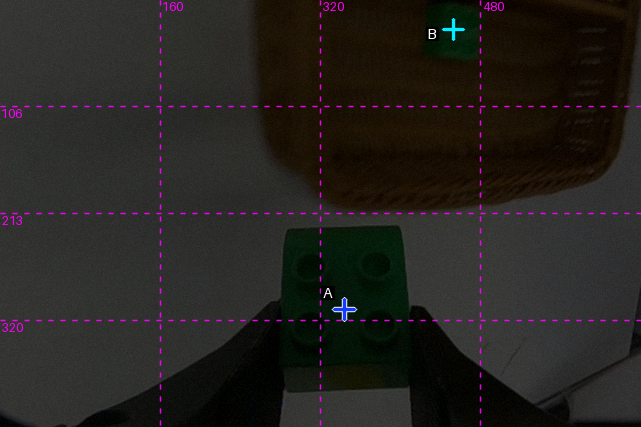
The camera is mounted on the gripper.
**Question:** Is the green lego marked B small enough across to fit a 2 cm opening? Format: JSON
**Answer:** {"answer": false}

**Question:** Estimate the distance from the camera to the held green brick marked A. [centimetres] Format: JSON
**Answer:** {"answer_cm": 13.8}

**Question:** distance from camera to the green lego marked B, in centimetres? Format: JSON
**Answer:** {"answer_cm": 35.5}

